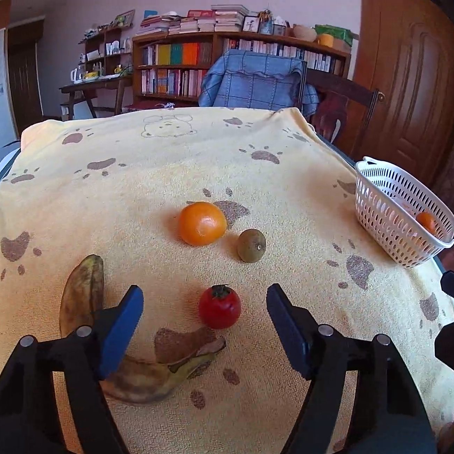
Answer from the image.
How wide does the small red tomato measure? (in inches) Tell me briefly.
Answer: Width-wise, the small red tomato comes in at 1.1 in.
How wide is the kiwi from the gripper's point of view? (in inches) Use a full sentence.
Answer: The span of the kiwi from edge to edge is 1.0 in.
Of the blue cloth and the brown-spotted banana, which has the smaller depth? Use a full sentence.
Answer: Of the blue cloth and the brown-spotted banana, the shallower in depth is the brown-spotted banana.
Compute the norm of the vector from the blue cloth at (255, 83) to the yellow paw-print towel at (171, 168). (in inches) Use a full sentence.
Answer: Between the blue cloth and the yellow paw-print towel, the distance is 39.5 in.
